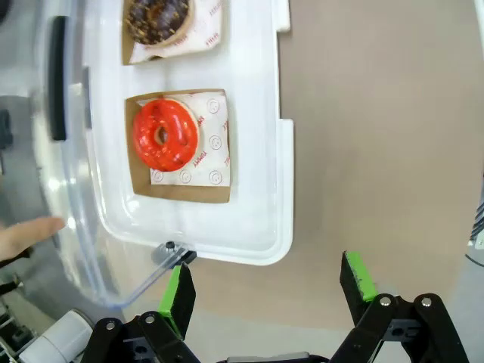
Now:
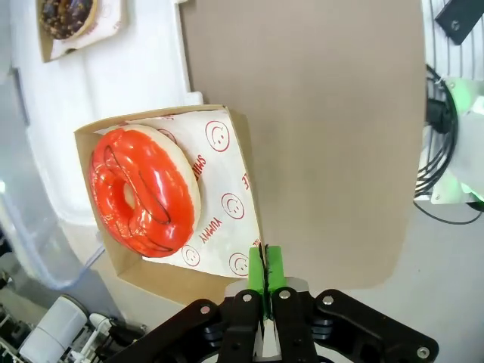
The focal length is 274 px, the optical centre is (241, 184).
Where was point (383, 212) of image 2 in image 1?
[442, 252]
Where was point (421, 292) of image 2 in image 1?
hidden
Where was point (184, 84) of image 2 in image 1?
[277, 110]
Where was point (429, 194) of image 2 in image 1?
[474, 240]
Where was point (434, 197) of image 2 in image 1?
[478, 243]
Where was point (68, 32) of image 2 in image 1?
[157, 38]
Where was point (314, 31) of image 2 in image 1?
[400, 75]
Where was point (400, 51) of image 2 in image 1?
[469, 100]
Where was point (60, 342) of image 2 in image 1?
[63, 355]
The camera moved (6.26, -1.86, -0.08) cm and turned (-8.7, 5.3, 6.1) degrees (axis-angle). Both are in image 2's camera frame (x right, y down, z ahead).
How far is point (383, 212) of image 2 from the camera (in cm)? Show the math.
Same point in image 1: (442, 252)
Lens distortion: too large to triangulate
Depth by eye ≈ 32.2 cm
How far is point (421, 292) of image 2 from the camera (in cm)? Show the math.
Same point in image 1: hidden, so can't triangulate
Depth by eye ≈ 113.4 cm
